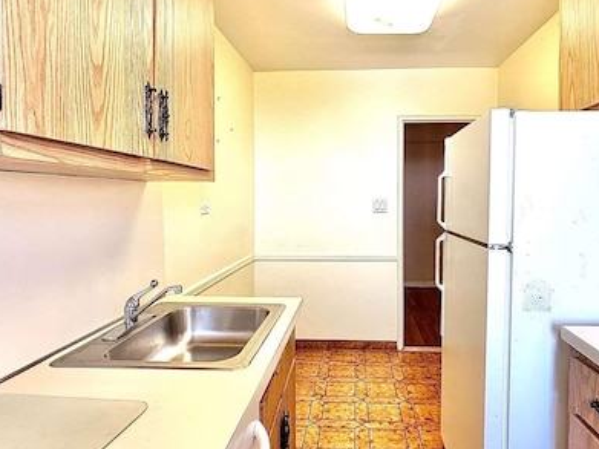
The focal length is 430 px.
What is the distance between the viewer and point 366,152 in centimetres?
353

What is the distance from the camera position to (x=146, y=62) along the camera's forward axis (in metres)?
1.16

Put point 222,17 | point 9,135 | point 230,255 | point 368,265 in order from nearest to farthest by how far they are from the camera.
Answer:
point 9,135 < point 222,17 < point 230,255 < point 368,265

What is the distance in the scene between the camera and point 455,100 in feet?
11.2

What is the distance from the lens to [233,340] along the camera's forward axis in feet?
5.53

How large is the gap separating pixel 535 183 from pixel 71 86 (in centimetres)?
129

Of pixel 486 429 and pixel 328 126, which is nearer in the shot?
pixel 486 429

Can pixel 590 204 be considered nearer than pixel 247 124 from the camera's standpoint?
Yes

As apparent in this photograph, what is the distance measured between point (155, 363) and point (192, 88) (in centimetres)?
89

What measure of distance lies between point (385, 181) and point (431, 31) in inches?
49.9

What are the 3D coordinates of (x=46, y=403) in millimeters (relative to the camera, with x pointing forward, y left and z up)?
(992, 537, -382)

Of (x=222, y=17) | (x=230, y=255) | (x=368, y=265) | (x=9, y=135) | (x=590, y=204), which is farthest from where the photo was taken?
(x=368, y=265)

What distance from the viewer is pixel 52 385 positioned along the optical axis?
3.57 ft

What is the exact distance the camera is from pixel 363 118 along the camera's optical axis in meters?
3.51

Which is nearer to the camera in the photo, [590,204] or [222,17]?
[590,204]

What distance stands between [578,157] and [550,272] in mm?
380

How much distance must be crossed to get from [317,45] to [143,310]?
2.10 meters

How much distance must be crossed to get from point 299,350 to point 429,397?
120 centimetres

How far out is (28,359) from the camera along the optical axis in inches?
46.8

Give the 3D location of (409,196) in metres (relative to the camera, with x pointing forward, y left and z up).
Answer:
(6.12, -1.62, 0.41)

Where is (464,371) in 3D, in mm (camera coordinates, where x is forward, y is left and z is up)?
(1720, -676, -593)

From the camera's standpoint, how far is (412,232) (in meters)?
6.13

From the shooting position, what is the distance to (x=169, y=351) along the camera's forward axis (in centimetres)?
162
